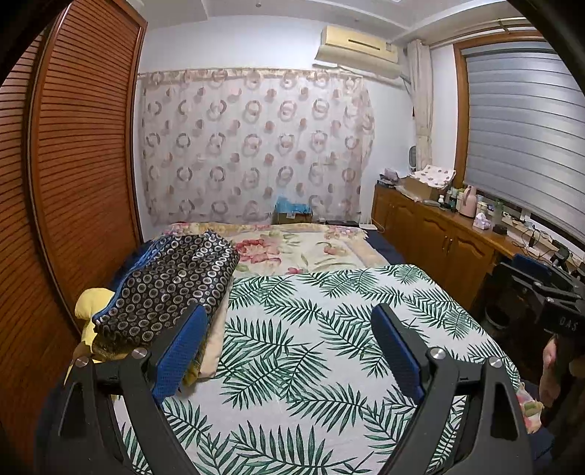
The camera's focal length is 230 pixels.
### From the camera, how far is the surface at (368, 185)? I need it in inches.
Approx. 85.9in.

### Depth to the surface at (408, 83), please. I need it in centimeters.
Approx. 175.6cm.

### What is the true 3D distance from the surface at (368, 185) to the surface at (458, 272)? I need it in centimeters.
Approx. 126.9cm.

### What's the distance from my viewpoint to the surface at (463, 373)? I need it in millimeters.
Approx. 55mm.

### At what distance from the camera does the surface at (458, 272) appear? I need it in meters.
Approx. 1.208m.

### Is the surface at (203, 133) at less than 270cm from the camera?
Yep.

